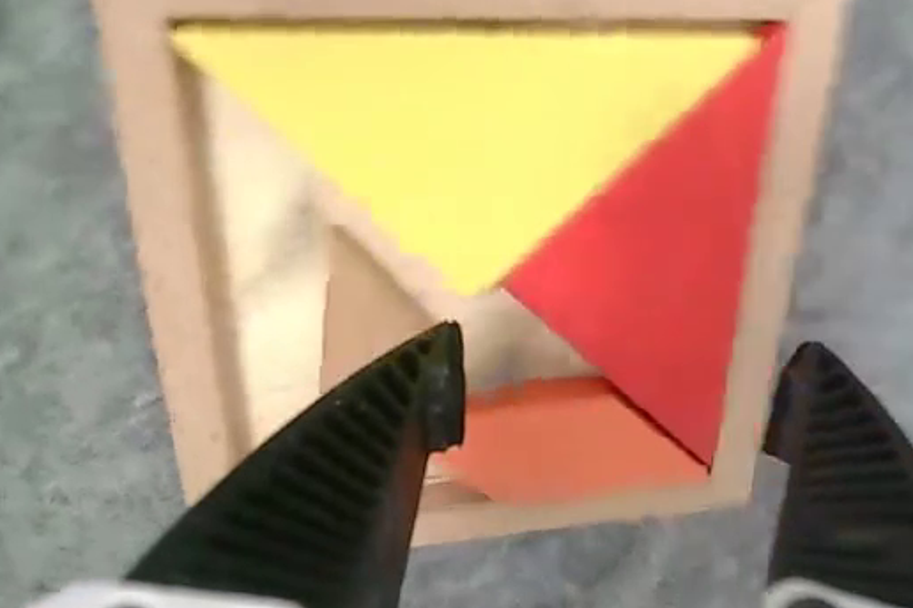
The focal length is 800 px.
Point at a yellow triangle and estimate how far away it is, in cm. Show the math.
Location: (468, 136)
Edge pixels: (462, 292), (465, 29)
Size in the image = sqrt((465 - 462)^2 + (292 - 29)^2) = 263 px
Physical size ≈ 4.9 cm
Distance from the camera = focal length * physical size / size in the image = 800 * 4.9 / 263 = 14.9 cm
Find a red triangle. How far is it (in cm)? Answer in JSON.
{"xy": [637, 278], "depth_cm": 15.6}
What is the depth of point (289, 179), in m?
0.145
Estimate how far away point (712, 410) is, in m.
0.173
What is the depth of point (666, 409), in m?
0.171
